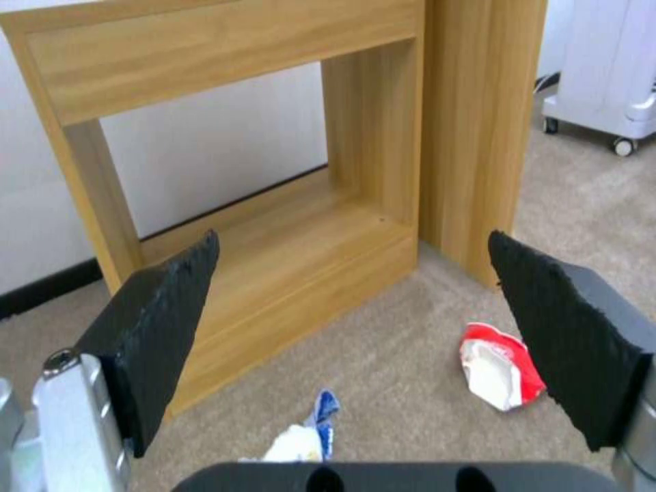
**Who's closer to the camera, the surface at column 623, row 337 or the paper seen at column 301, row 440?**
The surface at column 623, row 337

